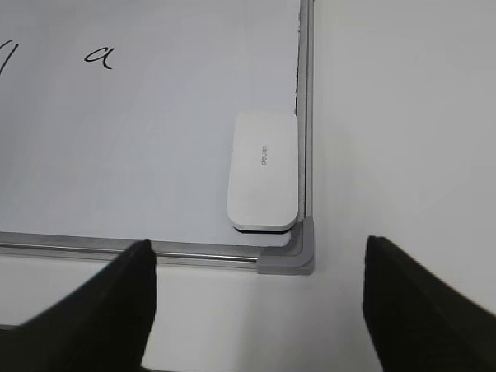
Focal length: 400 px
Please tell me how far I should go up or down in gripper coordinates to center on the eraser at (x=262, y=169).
Go 6.5 cm down.
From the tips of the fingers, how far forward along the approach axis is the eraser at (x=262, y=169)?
23.4 cm from the fingertips.
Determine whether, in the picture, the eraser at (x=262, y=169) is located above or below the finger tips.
In the picture, the eraser at (x=262, y=169) is above the finger tips.
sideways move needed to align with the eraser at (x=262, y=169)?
Something like 0.8 cm right.
